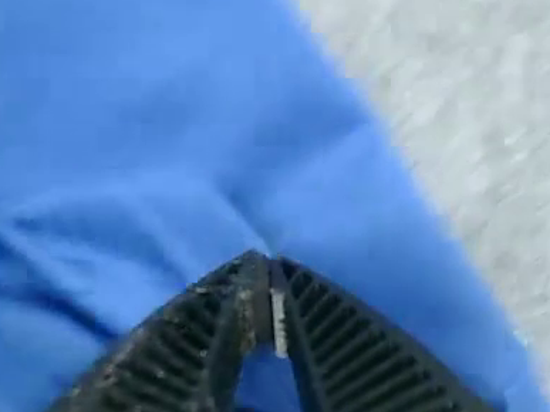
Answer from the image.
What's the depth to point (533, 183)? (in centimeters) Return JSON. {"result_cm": 19.4}
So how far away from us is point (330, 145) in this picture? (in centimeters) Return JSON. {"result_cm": 15.2}
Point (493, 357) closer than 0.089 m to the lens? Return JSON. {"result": false}
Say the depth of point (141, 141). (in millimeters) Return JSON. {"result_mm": 145}
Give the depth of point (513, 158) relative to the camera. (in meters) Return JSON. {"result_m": 0.191}
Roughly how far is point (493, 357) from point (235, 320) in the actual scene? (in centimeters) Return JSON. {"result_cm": 7.3}
